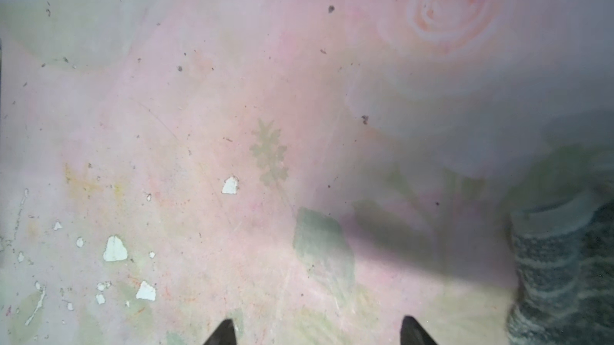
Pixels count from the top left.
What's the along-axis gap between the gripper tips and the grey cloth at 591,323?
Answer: 1.2 centimeters.
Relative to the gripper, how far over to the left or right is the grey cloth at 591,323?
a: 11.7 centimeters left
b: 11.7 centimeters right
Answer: b
